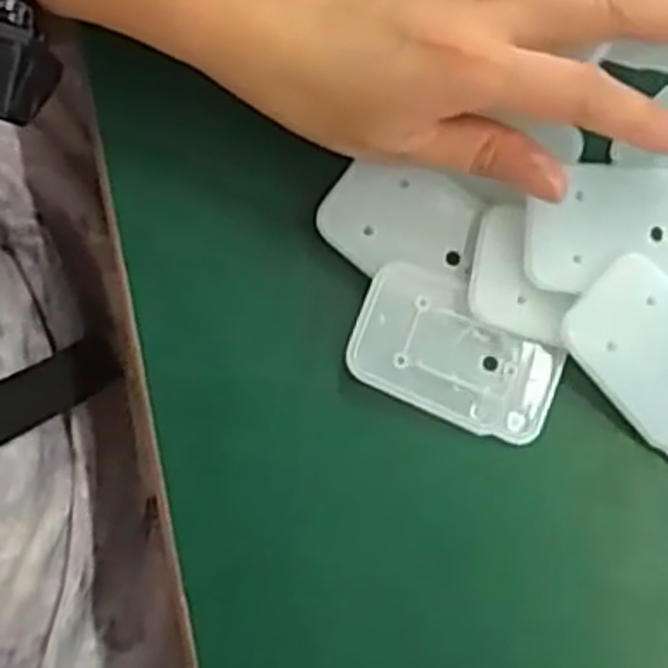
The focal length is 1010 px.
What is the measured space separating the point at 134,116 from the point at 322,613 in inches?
7.05

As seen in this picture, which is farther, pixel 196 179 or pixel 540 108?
pixel 196 179

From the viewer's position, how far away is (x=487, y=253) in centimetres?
34.2

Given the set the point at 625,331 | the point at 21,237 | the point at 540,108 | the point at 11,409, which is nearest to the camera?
the point at 540,108

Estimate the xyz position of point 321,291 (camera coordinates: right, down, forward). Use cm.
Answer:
(-0.4, -1.5, 34.6)

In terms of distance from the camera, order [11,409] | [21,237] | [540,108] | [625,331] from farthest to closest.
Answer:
[21,237]
[11,409]
[625,331]
[540,108]

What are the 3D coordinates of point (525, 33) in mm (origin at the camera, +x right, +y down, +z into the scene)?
(58, -91, 304)

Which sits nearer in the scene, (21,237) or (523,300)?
(523,300)

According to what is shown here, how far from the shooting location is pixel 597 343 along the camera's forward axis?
336 mm

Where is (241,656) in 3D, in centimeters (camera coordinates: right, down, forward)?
(-3.0, 10.4, 33.3)

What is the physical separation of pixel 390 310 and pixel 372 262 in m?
0.018

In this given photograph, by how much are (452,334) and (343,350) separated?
37 millimetres

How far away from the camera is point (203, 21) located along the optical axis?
0.315 m

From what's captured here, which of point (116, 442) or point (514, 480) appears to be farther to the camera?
point (116, 442)

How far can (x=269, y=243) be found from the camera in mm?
349

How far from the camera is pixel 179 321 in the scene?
0.354 meters

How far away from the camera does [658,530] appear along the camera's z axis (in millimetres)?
341

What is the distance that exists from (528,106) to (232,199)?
0.107 meters

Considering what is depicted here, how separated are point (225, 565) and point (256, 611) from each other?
0.71 inches

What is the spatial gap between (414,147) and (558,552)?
14.0 centimetres

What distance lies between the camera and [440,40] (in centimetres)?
29.6

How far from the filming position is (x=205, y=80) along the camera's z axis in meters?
0.338

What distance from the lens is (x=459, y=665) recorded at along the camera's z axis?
33.1 cm
